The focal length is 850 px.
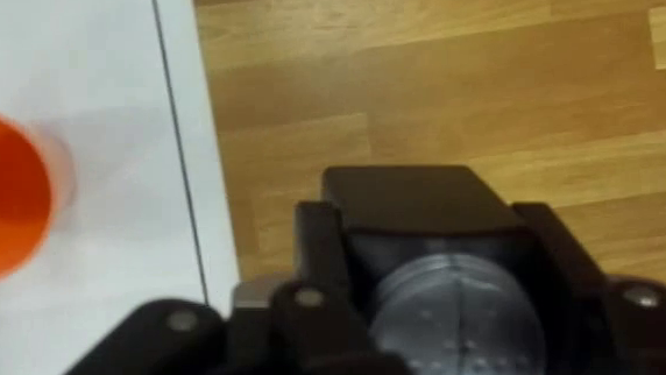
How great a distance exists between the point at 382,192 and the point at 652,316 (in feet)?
0.193

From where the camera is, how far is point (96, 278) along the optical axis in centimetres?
24.9

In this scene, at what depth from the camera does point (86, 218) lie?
9.73 inches

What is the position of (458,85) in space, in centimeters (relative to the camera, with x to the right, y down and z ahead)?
(5.3, -4.4, 36.9)

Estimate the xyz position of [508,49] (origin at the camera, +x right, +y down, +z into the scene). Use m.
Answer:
(0.075, -0.060, 0.371)

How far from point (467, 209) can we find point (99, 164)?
127 millimetres

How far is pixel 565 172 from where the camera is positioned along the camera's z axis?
379 millimetres

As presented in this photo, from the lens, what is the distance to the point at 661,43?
38.1 cm

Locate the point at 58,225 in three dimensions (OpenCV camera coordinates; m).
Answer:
(-0.080, 0.011, 0.246)

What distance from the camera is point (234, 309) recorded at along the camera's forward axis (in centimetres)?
13.2

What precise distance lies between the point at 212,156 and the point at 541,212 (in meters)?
0.116

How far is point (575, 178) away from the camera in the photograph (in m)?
0.380

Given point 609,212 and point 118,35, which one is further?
point 609,212

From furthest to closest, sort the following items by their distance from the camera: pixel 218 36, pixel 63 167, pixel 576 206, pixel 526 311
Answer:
pixel 576 206 → pixel 218 36 → pixel 63 167 → pixel 526 311

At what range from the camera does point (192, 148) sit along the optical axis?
0.251 meters

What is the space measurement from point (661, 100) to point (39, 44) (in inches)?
10.61

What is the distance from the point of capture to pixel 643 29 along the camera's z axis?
380mm

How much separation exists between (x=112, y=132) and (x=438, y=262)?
13.6cm

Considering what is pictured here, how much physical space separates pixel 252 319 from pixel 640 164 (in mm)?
296

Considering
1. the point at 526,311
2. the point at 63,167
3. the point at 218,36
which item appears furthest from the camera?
the point at 218,36

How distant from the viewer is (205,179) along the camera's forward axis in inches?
9.94

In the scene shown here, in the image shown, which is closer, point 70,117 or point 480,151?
point 70,117

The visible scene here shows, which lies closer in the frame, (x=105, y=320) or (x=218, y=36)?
(x=105, y=320)
